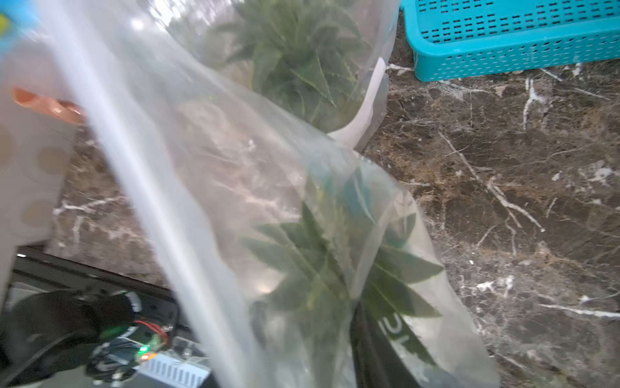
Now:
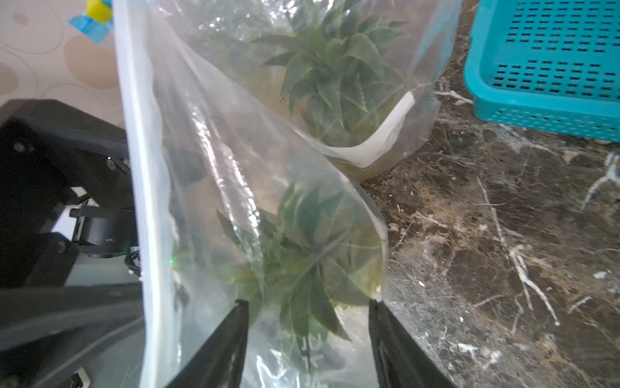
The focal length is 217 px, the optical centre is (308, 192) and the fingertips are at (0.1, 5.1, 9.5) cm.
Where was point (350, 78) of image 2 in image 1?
[327, 52]
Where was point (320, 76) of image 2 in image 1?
[289, 62]
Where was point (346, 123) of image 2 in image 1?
[335, 102]
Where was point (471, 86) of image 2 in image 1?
[417, 47]
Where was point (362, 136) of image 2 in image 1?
[351, 112]
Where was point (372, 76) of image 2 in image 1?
[350, 42]
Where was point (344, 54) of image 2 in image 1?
[316, 27]
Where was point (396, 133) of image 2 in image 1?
[373, 105]
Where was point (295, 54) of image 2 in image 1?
[257, 45]
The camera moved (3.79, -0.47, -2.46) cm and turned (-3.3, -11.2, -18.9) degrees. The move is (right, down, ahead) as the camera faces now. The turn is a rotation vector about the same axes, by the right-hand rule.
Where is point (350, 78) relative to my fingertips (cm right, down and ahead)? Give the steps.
Match in image 1: (327, 52)
Lens distortion: small
With the camera's turn undone = (327, 52) rotated by (3.3, 11.2, 18.9) degrees = (424, 47)
Disparity in x = 424 - 350 = 74 px
Pixels from centre = 424 - 308 = 116 px
Depth = (focal length · move right - pixels from centre · move ahead) / disparity = (217 · 3.79 - 116 · (-2.46)) / 74 = (822.43 - (-285.36)) / 74 = 1107.79 / 74 = 15.0 cm
Right of the camera ≈ 2.9 cm
Down from the camera ≈ -7.3 cm
From the fingertips = (right, down, depth) - fingertips = (2.9, -7.3, 15.0) - (0.1, 5.1, 9.5) = (2.8, -12.4, 5.5) cm
Between the fingers? no
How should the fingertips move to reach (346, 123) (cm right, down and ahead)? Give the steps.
Match in image 1: (335, 102)
Lens distortion: small
With the camera's turn undone = (335, 102) rotated by (3.3, 11.2, 18.9) degrees = (413, 103)
Disparity in x = 413 - 346 = 67 px
Pixels from centre = 413 - 308 = 105 px
Depth = (focal length · move right - pixels from centre · move ahead) / disparity = (217 · 3.79 - 105 · (-2.46)) / 67 = (822.43 - (-258.3)) / 67 = 1080.73 / 67 = 16.1 cm
Right of the camera ≈ 2.8 cm
Down from the camera ≈ -4.8 cm
From the fingertips = (right, down, depth) - fingertips = (2.8, -4.8, 16.1) - (0.1, 5.1, 9.5) = (2.7, -9.9, 6.6) cm
Between the fingers? no
